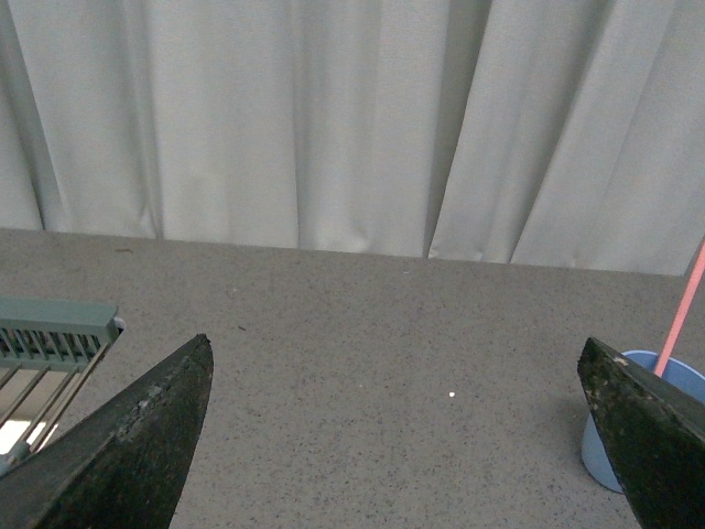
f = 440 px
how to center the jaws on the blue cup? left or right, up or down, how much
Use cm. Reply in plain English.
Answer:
Before approaching the blue cup, the arm must first move 25.9cm right and 18.1cm down.
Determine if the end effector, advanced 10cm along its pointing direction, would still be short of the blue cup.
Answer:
Yep.
